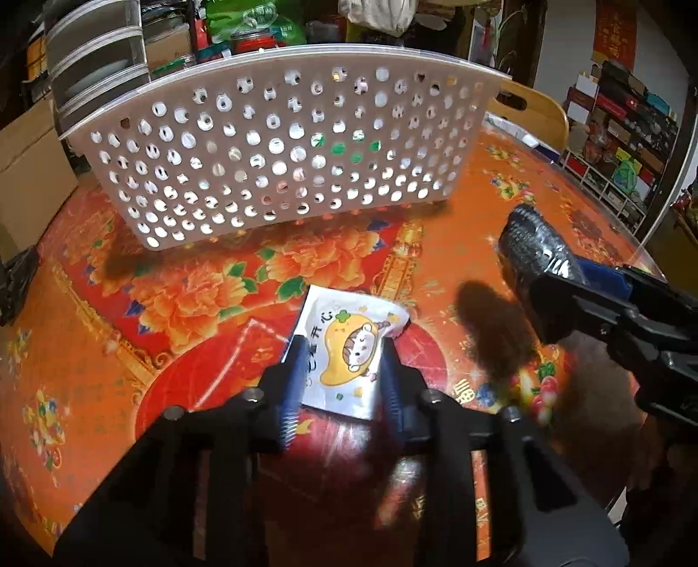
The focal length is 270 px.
Of the spot at (207, 184) and the spot at (308, 431), the one with the larger depth is the spot at (207, 184).
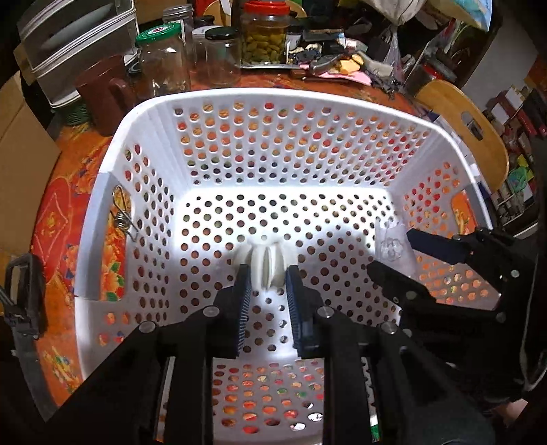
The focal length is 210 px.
Of the spot at (426, 277) and the spot at (94, 256), the one with the larger depth is the spot at (426, 277).
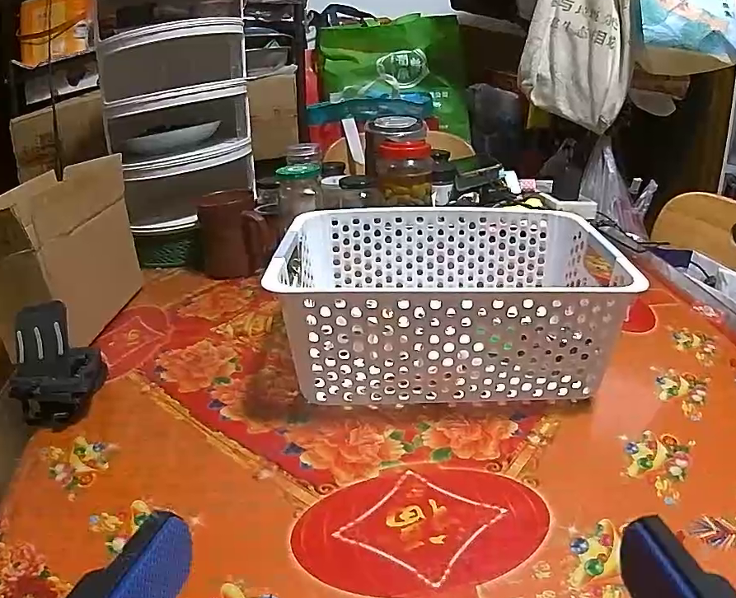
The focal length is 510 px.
Of the spot at (632, 7) and the spot at (146, 561), the one with the larger depth is the spot at (632, 7).
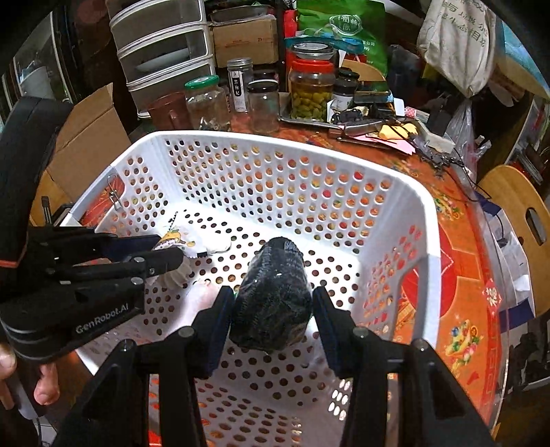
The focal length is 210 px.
Of the spot at (290, 284) and the spot at (274, 210), the one with the larger depth is the spot at (274, 210).
